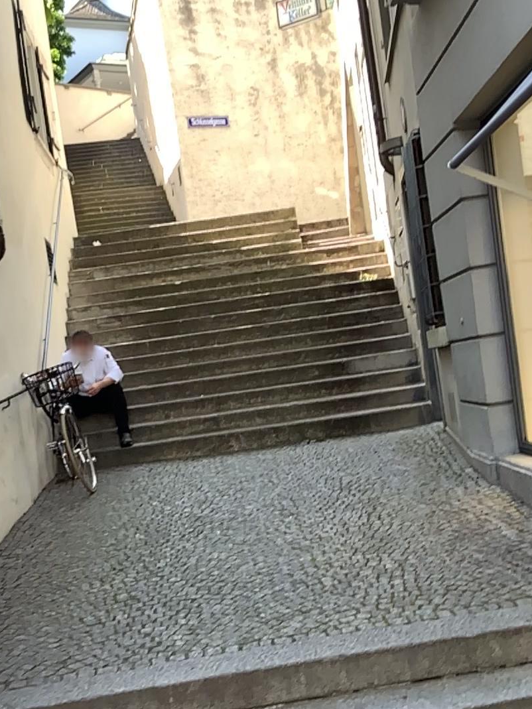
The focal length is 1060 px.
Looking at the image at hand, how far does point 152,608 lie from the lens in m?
4.62

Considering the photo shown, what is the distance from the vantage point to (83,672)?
391 cm

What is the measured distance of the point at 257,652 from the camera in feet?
12.7

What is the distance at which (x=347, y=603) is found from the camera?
437cm
